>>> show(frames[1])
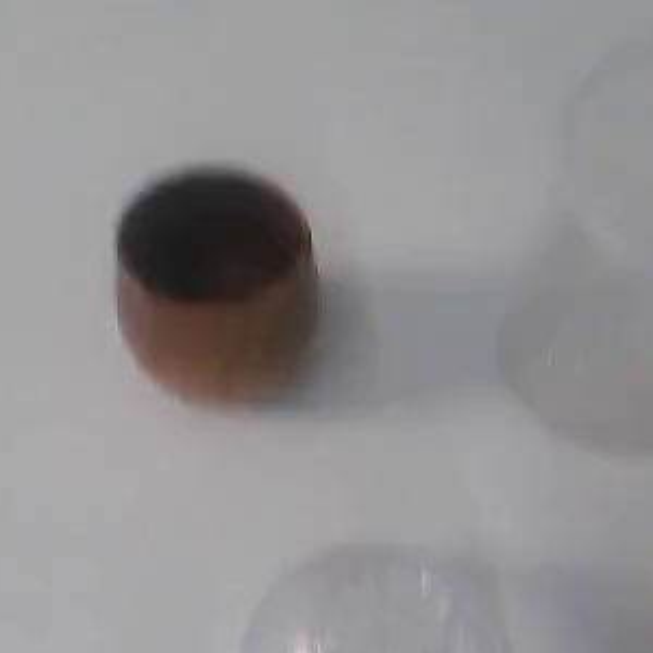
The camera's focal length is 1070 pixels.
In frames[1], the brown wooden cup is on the left.
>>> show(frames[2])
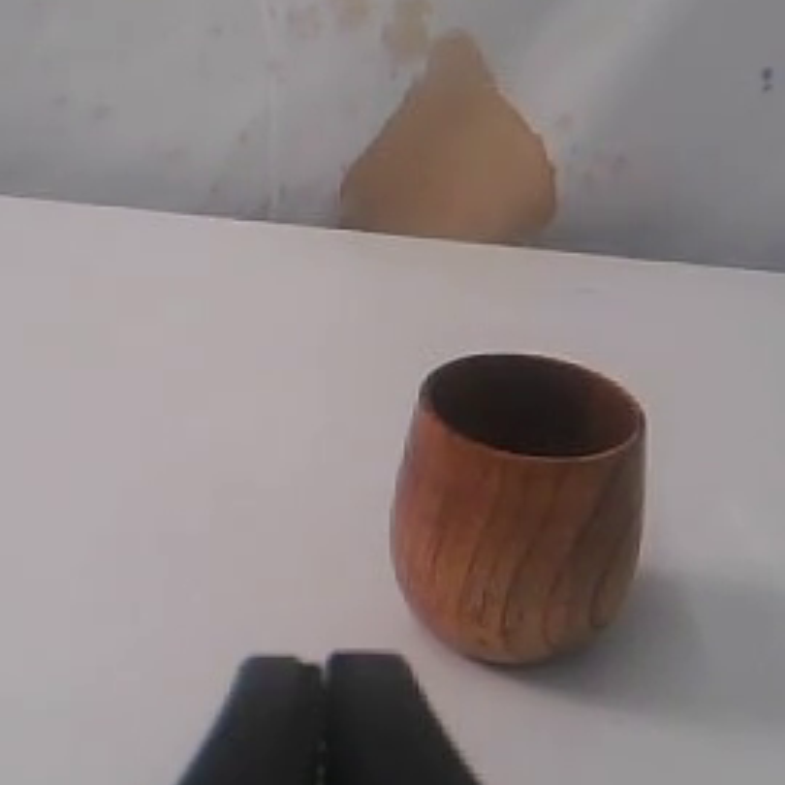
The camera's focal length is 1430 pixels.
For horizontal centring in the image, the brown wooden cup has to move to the left.
